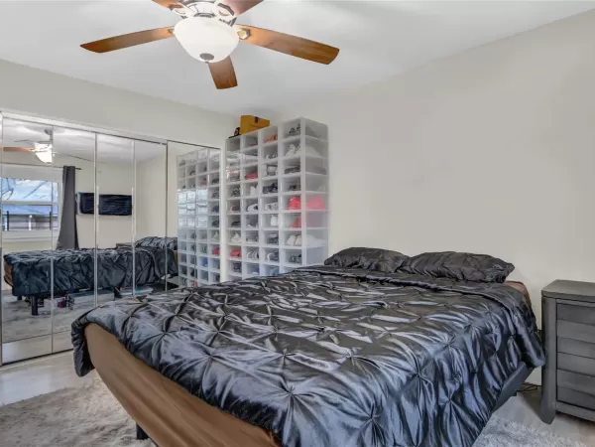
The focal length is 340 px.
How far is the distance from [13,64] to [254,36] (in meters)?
2.36

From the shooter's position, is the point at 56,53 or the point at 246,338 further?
the point at 56,53

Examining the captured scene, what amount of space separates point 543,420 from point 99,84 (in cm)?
440

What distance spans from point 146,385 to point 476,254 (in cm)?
226

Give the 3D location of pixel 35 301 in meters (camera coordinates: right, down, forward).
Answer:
(-2.40, 0.71, 3.23)

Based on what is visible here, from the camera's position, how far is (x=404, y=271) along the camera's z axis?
8.65 feet

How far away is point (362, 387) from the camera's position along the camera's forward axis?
36.0 inches

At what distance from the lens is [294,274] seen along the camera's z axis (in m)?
2.70

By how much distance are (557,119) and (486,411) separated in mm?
1991

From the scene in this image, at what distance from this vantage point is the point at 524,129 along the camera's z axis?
2.36 m

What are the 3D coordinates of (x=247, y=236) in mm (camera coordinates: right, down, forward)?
(-588, 160, 4057)

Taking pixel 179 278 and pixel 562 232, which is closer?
pixel 562 232

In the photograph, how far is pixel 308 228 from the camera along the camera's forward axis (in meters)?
3.53

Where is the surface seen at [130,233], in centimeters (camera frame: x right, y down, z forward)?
(-183, 11, 382)

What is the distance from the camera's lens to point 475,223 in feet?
8.49

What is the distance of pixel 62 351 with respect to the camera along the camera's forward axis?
3223 millimetres

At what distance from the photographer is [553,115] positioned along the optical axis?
2228mm

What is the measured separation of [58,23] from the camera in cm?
241

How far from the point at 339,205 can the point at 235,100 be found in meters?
1.67

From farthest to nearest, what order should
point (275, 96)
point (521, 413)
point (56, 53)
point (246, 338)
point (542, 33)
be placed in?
point (275, 96) > point (56, 53) > point (542, 33) > point (521, 413) > point (246, 338)

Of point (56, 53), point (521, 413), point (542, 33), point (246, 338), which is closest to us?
point (246, 338)

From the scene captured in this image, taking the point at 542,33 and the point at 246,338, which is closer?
the point at 246,338

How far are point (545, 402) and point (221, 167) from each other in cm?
388
